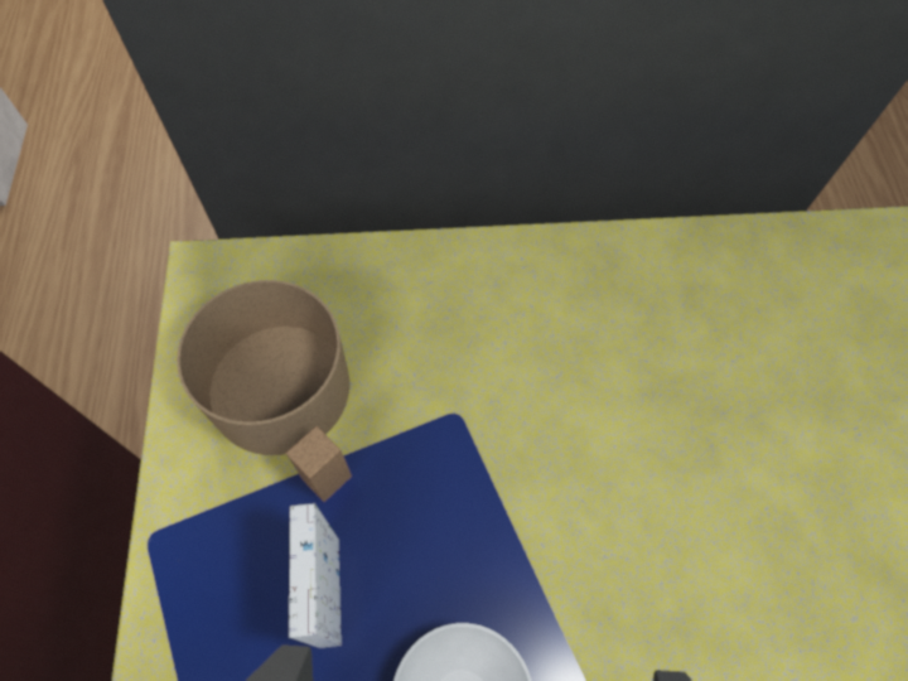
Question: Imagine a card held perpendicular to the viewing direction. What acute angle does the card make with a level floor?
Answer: around 27°

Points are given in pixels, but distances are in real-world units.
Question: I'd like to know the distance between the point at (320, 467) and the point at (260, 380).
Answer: around 13.2 centimeters

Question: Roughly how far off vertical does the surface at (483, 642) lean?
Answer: around 34°

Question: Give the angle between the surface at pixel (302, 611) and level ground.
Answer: around 0°

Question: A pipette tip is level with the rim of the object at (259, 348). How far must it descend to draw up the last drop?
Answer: around 7.1 centimeters

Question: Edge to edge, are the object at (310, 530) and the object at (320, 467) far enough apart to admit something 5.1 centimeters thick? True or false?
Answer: false

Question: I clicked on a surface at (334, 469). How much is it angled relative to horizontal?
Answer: around 90°

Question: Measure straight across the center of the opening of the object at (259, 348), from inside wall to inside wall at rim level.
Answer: around 11.4 centimeters

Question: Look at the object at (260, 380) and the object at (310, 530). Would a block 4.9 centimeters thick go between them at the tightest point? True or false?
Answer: true

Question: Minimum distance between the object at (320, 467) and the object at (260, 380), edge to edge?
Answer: around 1.5 centimeters

